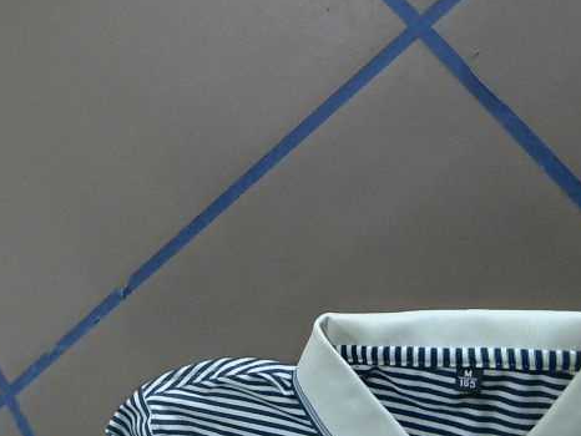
From the viewpoint of this photo, the small dark size tag near (468,380) is thirty-two centimetres away.
From the lens, the spot at pixel (332,391) is about thirty-four centimetres away.
Along the optical axis, the spot at pixel (232,194) lies beyond the spot at pixel (572,178) by seven centimetres.
The camera sees the spot at pixel (542,329) at a depth of thirty-one centimetres.
The camera is separated from the spot at pixel (50,76) by forty-five centimetres.
Looking through the camera, the spot at pixel (176,104) is about forty-one centimetres away.
